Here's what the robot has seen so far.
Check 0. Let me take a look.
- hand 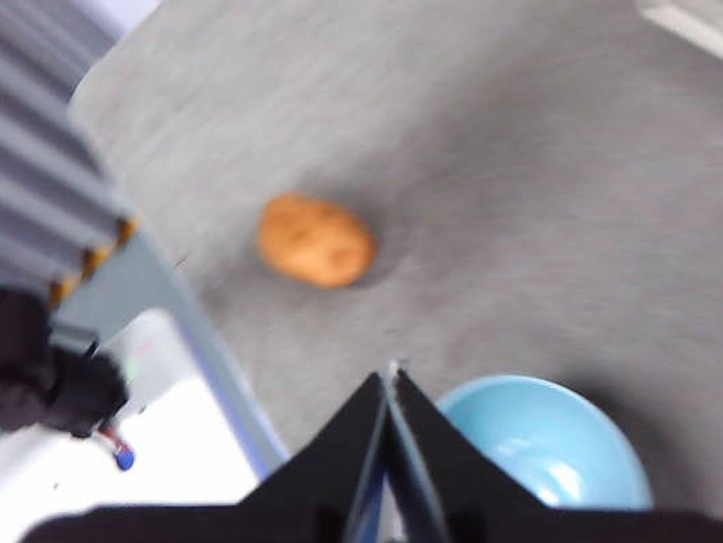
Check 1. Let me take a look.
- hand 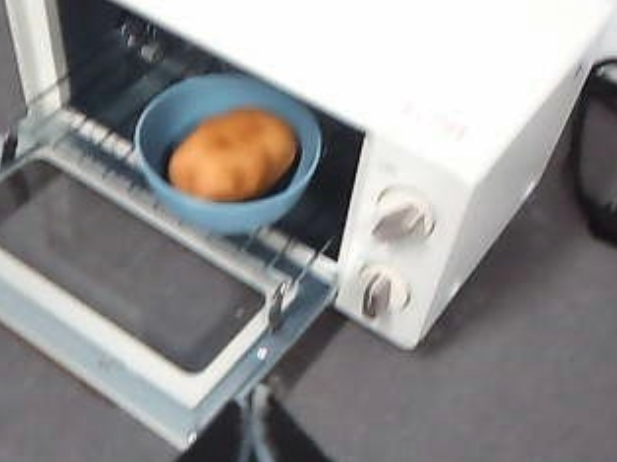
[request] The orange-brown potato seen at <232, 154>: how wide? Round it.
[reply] around 8 cm
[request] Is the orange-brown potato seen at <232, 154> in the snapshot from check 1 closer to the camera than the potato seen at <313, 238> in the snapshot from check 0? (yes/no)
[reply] no
